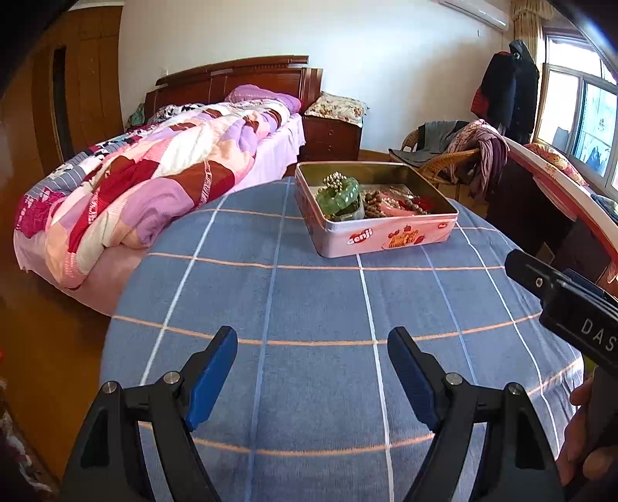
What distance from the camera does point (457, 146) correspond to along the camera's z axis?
2.967 feet

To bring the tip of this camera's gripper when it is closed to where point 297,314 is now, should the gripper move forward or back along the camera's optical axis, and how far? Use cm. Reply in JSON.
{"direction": "forward", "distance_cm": 7.4}

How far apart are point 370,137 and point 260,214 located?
7.690 ft

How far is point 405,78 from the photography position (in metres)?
1.640

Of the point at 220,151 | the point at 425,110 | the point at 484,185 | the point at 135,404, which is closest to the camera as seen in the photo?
the point at 135,404

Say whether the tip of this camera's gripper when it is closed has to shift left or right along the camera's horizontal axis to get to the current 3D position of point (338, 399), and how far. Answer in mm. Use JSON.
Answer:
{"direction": "right", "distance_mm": 20}

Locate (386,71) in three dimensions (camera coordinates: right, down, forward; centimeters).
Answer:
(71.4, -187.4, 162.4)

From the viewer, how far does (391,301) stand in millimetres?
220

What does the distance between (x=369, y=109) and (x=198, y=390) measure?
254.2 cm

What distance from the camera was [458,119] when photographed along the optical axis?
1796 mm

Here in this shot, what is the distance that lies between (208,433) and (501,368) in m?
0.255

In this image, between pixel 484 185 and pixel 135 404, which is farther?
pixel 484 185

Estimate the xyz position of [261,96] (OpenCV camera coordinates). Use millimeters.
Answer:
(-405, -1365, 1527)

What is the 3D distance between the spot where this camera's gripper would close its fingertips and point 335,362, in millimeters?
61

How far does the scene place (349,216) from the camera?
10.76 inches

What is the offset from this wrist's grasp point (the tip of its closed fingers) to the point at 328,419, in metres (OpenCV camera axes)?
(0.012, 0.071, 0.008)

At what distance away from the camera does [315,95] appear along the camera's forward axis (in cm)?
174.8

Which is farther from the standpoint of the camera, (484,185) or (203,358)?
(484,185)

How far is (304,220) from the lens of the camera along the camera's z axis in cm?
30.6

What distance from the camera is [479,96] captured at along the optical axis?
4.327 ft

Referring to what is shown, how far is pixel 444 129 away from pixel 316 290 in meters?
1.520

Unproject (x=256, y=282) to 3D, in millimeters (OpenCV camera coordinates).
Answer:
(-54, 15, 228)

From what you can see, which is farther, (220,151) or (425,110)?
(425,110)

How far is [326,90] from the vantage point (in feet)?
6.087

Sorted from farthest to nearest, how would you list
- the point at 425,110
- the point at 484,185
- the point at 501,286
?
the point at 425,110, the point at 484,185, the point at 501,286

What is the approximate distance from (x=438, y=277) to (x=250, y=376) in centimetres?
22.1

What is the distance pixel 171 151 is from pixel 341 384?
33.75 inches
